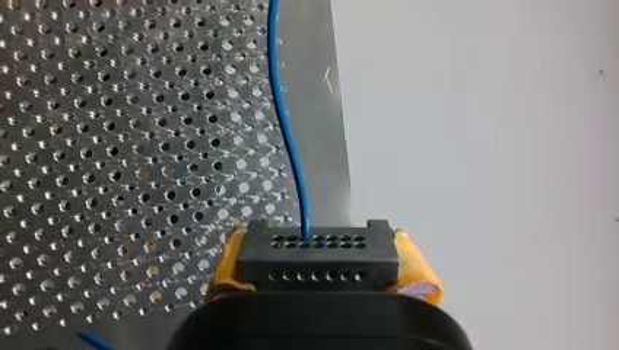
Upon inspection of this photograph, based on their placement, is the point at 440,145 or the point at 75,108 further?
the point at 440,145

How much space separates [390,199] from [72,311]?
28.1 centimetres

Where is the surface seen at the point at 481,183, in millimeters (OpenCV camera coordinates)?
(162, -4, 420)

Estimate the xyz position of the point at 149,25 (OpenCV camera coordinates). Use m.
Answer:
(-0.132, -0.132, 0.360)

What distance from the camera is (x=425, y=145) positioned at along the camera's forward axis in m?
0.410

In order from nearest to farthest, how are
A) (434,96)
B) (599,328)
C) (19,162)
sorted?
(19,162) → (434,96) → (599,328)

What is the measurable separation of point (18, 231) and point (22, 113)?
9.2cm

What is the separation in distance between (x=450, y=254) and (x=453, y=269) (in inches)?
0.55

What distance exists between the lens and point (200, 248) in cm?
36.3

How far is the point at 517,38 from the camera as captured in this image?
16.80 inches

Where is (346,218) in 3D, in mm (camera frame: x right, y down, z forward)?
(31, 27, 383)

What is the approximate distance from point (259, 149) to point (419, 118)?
153 millimetres

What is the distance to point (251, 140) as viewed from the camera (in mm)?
371

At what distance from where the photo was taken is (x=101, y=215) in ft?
1.155

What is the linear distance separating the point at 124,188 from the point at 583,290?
17.47 inches

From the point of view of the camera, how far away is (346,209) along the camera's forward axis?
15.10 inches

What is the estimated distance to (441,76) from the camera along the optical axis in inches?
16.28

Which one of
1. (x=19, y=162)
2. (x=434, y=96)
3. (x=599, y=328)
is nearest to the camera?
(x=19, y=162)

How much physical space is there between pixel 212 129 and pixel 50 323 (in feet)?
0.649

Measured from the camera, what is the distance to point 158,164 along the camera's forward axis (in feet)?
1.179

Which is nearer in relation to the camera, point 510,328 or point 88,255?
point 88,255

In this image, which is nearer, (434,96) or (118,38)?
(118,38)

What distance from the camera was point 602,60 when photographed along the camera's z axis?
1.451ft
